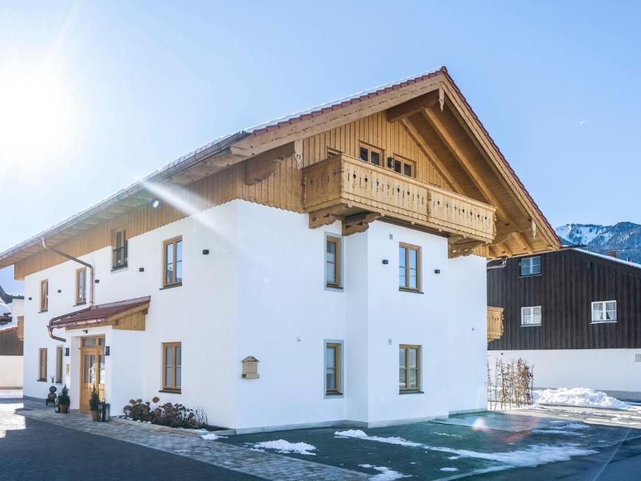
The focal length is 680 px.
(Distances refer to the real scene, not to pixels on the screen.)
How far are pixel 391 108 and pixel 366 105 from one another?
2524 millimetres

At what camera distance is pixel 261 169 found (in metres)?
15.0

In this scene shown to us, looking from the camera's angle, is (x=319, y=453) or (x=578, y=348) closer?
(x=319, y=453)

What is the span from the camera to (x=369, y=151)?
18474 millimetres

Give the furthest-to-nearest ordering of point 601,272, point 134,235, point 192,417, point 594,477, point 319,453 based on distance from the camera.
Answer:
1. point 601,272
2. point 134,235
3. point 192,417
4. point 319,453
5. point 594,477

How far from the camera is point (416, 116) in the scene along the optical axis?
19557 mm

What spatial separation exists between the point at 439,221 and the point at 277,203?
15.4 ft

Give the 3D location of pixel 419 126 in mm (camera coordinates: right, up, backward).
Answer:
(2908, 3331, -19884)

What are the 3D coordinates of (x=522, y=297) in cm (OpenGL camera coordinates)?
(967, -274, -3246)

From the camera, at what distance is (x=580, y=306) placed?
98.9 feet

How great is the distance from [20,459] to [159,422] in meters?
4.67

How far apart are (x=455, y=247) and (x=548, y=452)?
28.5 ft

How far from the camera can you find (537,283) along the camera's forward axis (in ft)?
105

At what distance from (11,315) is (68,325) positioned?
3.37 m

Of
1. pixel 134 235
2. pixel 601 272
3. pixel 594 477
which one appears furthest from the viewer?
pixel 601 272

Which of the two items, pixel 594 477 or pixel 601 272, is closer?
pixel 594 477

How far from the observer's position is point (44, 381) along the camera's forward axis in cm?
2434

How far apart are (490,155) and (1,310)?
1365cm

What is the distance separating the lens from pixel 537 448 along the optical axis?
13350 mm

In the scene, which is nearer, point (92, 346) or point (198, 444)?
point (198, 444)

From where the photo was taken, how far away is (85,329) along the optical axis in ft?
62.2

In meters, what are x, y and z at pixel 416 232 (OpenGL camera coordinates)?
(2.64, 0.22, -18.73)

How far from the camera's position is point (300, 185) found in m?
16.6
